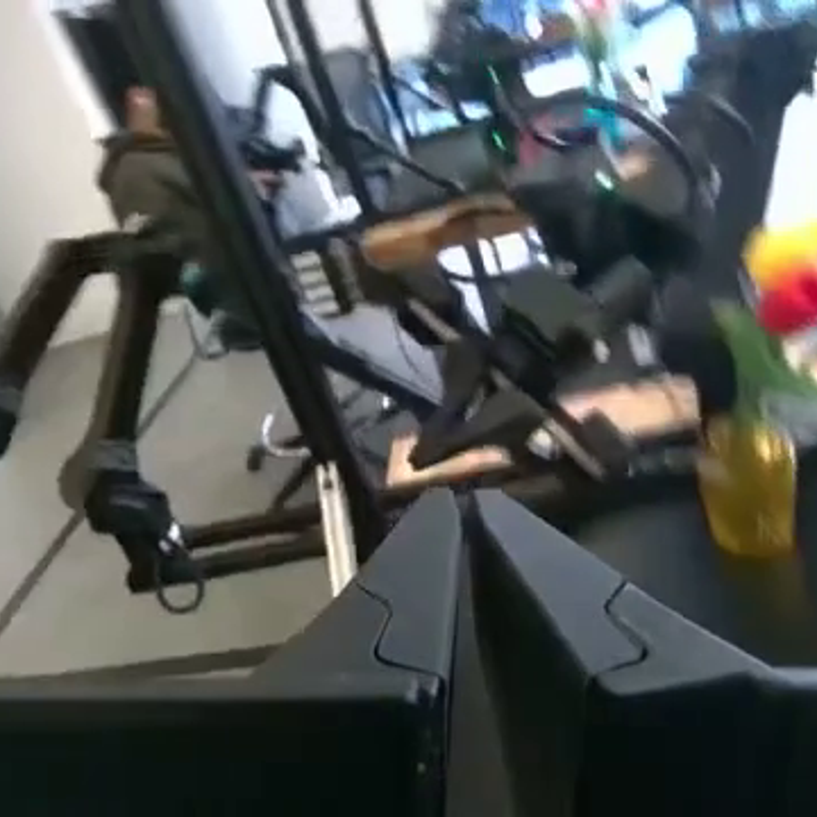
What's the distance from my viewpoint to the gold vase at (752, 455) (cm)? I'd estimate 55.1cm.
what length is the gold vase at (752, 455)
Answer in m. Probably 0.109m.
